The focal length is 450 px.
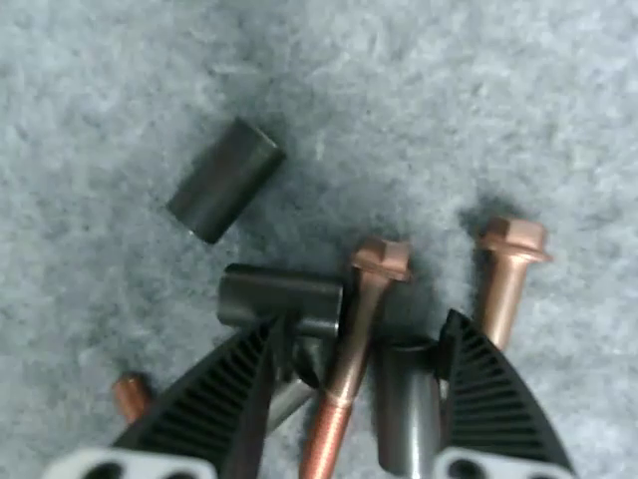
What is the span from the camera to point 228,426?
0.084m

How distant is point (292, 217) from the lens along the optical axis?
0.427 ft

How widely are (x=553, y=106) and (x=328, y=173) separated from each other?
0.211 feet

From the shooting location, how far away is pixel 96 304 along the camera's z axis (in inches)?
5.29

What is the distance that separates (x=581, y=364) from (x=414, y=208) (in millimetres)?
62

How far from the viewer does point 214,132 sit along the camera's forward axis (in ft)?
0.430

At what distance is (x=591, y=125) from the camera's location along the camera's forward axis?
0.402 ft

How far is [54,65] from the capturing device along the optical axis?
0.135 metres

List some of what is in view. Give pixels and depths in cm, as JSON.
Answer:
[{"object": "copper-coloured flanged metal bolt", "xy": [361, 330], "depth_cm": 12.1}, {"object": "dark cylindrical metal sleeve", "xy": [408, 409], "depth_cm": 11.3}]

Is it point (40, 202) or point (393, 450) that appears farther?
point (40, 202)

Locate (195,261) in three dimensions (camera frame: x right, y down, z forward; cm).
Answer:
(-3.9, 0.6, 13.2)

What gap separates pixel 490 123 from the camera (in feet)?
0.409

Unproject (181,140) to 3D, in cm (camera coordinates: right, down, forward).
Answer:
(-4.3, -2.9, 13.2)

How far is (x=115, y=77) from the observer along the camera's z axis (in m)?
0.134

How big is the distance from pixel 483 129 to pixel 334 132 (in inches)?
1.63

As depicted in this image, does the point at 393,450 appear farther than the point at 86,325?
No

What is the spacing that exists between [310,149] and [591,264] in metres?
0.083
